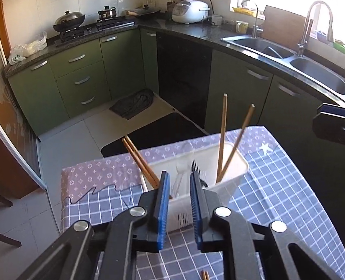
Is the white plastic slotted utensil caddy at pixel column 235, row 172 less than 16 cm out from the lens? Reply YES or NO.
NO

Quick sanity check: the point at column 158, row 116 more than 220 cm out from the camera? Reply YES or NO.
NO

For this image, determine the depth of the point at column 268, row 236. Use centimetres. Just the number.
6.2

